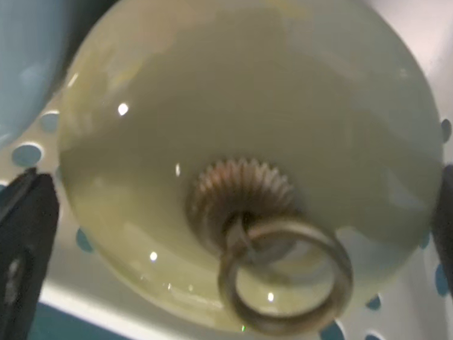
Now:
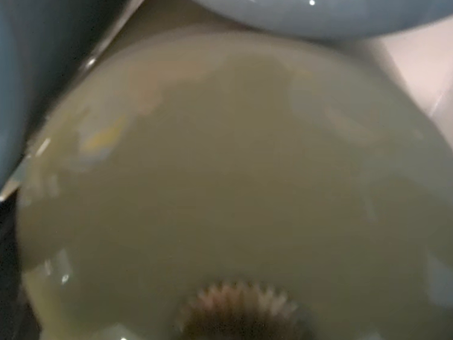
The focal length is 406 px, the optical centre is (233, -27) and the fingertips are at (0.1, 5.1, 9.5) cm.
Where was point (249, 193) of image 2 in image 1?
[254, 88]
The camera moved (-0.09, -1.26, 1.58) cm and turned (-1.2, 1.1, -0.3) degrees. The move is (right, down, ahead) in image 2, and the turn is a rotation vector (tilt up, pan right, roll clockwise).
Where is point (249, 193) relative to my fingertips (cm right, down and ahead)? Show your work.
In image 1: (254, 88)
Lens distortion: small
Without the rotation = (254, 88) rotated by (1.2, -1.1, 0.3) degrees = (246, 79)
Shift in y = 79 - 193 = -114 px
Pixels from centre = 79 - (-27) = 106 px
Depth = (focal length · move down - pixels from centre · move ahead) / shift = (406 · (-1.26) - 106 · 1.58) / (-114) = (-511.56 - 167.48) / (-114) = -679.04 / (-114) = 6.0 cm
Right of the camera ≈ 0.2 cm
Down from the camera ≈ 3.0 cm
From the fingertips = (right, down, depth) - fingertips = (0.2, 3.0, 6.0) - (0.1, 5.1, 9.5) = (0.1, -2.1, -3.5) cm
Between the fingers? no
